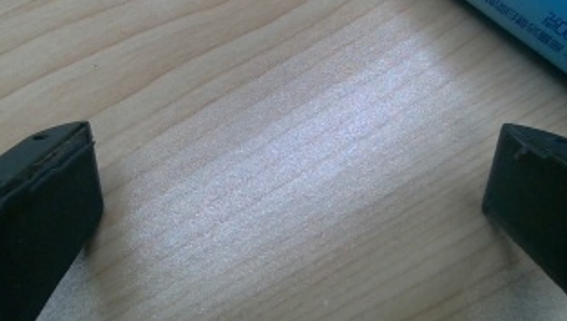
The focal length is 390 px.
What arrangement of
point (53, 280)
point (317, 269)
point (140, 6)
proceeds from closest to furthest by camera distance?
point (53, 280) → point (317, 269) → point (140, 6)

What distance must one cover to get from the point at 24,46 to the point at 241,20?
2.55 inches

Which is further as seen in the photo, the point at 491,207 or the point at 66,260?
the point at 491,207

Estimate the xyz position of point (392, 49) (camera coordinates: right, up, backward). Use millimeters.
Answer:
(32, 33, -118)

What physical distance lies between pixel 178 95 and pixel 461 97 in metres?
0.08

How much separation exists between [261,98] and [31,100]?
6.4 cm

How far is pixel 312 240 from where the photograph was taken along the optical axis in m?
0.10

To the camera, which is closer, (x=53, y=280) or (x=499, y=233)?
(x=53, y=280)

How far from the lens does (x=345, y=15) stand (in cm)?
12.1

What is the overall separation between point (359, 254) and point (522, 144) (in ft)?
0.14

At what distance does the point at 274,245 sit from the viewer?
0.10 metres

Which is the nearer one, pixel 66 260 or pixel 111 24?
pixel 66 260

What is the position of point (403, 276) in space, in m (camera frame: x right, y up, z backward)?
(0.028, -0.028, -0.096)

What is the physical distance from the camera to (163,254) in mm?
95

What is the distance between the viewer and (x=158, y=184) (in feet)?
0.33

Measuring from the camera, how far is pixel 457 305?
0.311ft

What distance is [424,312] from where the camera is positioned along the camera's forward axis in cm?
9.4

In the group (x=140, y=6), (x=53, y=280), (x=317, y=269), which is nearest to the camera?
(x=53, y=280)

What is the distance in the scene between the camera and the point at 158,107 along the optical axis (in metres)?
0.11

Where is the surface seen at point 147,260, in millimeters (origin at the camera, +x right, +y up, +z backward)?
(-33, -24, -94)

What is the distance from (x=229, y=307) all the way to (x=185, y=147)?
1.63 inches

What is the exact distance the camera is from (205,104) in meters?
0.11
